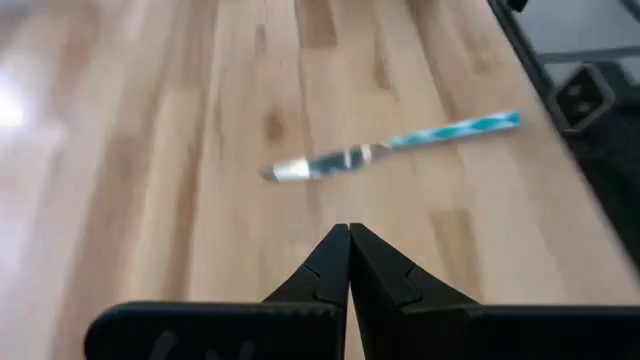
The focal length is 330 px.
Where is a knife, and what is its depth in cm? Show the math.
Location: (310, 168)
Endpoints: (265, 178), (520, 119)
Apparent size = √((520 − 265)² + (178 − 119)²) = 262 px
Real size ≈ 22.6 cm
Distance from the camera = focal length × real size / apparent size = 330 × 22.6 / 262 = 28.5 cm
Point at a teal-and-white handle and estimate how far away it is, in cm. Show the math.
Location: (501, 121)
Endpoints: (390, 142), (519, 118)
Apparent size = √((519 − 390)² + (142 − 118)²) = 131 px
Real size ≈ 11.6 cm
Distance from the camera = focal length × real size / apparent size = 330 × 11.6 / 131 = 29.2 cm
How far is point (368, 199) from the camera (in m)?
0.258
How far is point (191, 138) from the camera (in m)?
0.289
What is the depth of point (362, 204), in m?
0.256
